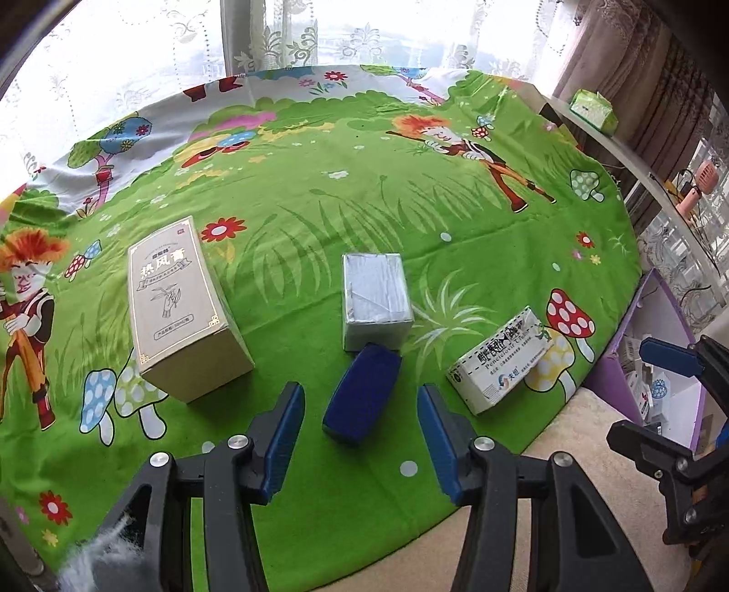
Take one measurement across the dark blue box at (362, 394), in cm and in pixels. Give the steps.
Real size ~ 2.5 cm
Edges: (339, 382), (385, 406)
Apparent size = sqrt((385 - 339)**2 + (406 - 382)**2) = 52 px
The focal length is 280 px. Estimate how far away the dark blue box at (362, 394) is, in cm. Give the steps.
Depth = focal length * real size / apparent size = 280 * 2.5 / 52 = 13.5 cm
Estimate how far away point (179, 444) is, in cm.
12.6
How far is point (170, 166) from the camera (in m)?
0.274
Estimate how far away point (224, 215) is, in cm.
22.1
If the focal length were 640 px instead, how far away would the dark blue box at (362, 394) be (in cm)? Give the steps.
Depth = focal length * real size / apparent size = 640 * 2.5 / 52 = 30.8 cm
